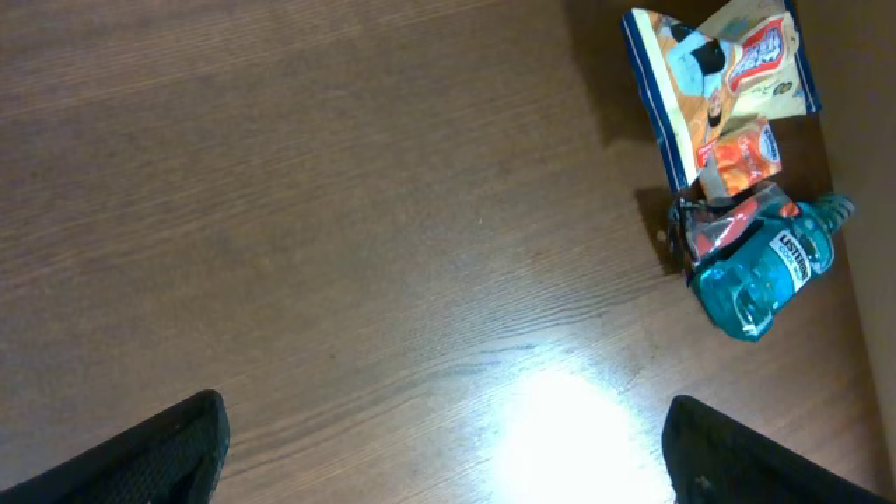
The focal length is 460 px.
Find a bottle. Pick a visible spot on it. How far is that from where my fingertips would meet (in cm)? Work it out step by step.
Where the fingertips would meet: pixel (443, 417), depth: about 9.5 cm
Bottle: pixel (745, 287), depth: about 39.4 cm
Forward = object depth - fingertip depth = 39.4 - 9.5 = 29.9 cm
Right of the fingertips: about 26.4 cm
Down from the fingertips: about -0.2 cm
Straight-line distance = sqrt(forward^2 + right^2 + down^2) = sqrt(29.9^2 + 26.4^2 + (-0.2)^2) = 39.9 cm
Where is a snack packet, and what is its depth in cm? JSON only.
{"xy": [723, 74], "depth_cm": 33.1}
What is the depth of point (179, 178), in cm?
30.6
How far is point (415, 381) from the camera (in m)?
0.355
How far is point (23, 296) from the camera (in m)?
0.284
